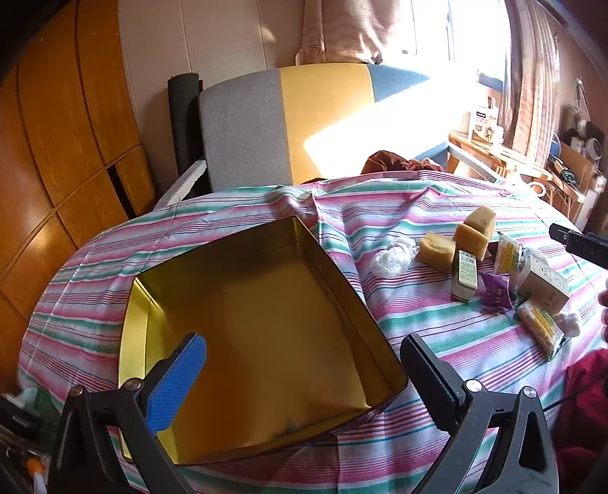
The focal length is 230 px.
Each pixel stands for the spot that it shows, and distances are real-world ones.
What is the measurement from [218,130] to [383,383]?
1.050m

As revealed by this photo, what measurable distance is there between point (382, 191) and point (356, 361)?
13.85 inches

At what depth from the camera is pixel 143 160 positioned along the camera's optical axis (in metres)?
1.029

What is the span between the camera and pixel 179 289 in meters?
0.335

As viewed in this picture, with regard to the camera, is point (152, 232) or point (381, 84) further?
point (381, 84)

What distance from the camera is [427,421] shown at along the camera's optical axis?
16.5 cm

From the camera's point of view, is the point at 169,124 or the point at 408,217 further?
the point at 169,124

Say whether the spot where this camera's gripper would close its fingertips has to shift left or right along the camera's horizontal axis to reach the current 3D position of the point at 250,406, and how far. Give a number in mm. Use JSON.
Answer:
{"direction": "left", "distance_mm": 53}

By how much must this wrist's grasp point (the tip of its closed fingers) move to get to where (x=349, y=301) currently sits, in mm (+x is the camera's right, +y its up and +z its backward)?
(52, -5, -123)

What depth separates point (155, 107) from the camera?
89.8 cm

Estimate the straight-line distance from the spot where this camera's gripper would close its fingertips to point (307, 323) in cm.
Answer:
14.5

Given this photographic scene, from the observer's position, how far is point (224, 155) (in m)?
0.899

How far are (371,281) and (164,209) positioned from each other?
1.699 ft

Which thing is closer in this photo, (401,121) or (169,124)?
(401,121)

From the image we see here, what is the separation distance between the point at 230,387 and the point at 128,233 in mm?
525

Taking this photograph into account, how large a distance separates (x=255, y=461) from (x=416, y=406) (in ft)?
0.538

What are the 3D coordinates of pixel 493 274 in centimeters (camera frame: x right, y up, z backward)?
(27.0, -1.3, -24.9)

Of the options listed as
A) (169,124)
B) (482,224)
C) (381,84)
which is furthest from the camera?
(169,124)

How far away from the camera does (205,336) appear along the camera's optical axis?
271mm

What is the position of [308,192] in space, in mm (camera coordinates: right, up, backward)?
(13, 152, -470)

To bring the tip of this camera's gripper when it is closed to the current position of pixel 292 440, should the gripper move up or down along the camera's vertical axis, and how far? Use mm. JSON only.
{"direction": "down", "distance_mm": 129}

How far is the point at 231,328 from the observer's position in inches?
10.90

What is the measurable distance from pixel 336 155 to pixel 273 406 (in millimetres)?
955

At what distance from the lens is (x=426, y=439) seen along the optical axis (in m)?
0.152

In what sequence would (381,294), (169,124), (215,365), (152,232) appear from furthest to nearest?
(169,124)
(152,232)
(381,294)
(215,365)

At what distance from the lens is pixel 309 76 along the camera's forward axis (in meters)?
0.727

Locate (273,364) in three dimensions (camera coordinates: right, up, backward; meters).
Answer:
(-0.031, -0.108, -0.239)
